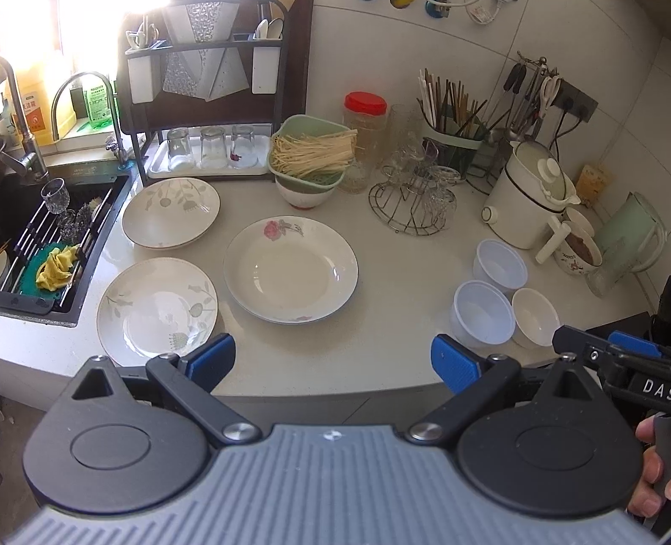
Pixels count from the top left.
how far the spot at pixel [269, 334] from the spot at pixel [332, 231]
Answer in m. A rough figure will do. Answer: Roughly 0.20 m.
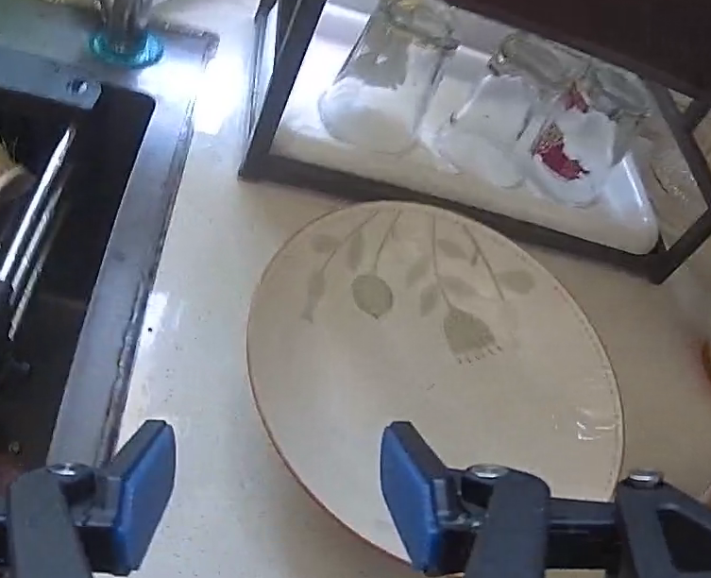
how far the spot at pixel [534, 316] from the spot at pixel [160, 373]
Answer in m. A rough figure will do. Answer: Roughly 0.19 m.
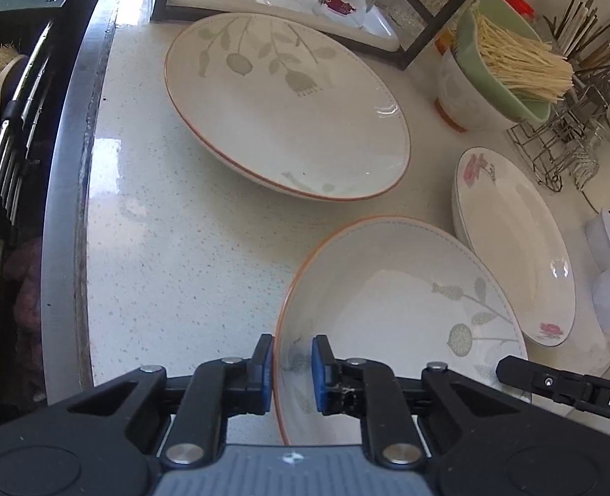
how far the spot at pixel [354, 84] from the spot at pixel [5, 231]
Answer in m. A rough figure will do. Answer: Roughly 0.30 m.
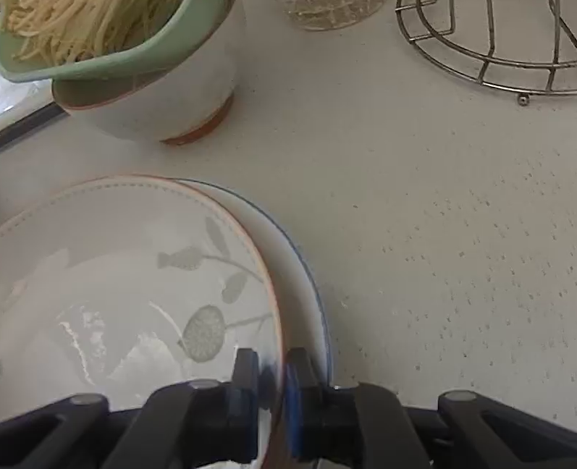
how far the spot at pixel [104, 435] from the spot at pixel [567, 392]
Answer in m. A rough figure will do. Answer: Roughly 0.15 m.
